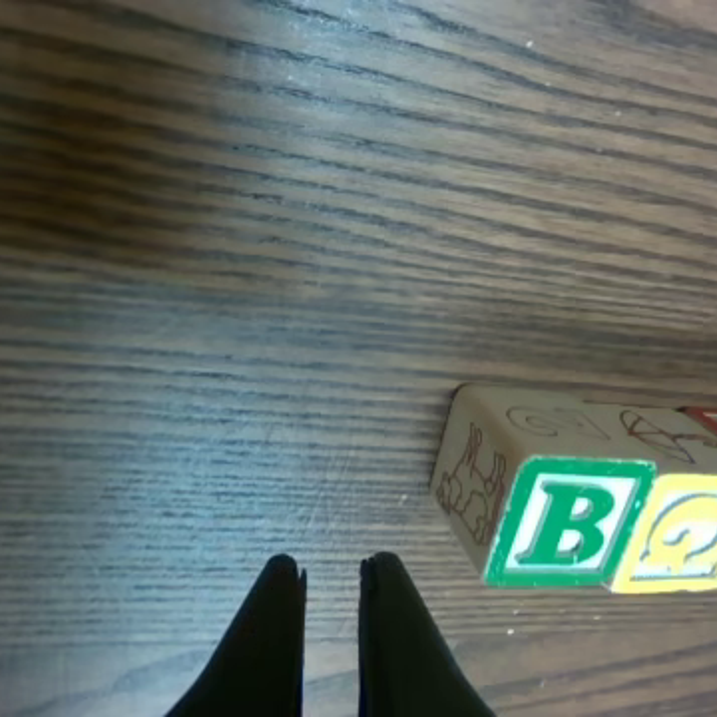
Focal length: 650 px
### Tell me if the yellow block at pixel (704, 510) is on the left or right side of the fingertips as seen in the image.
right

### After the gripper moves 1.9 inches in its pointing direction, are the fingertips short of the point level with the yellow block at pixel (704, 510)? (Y/N)
N.

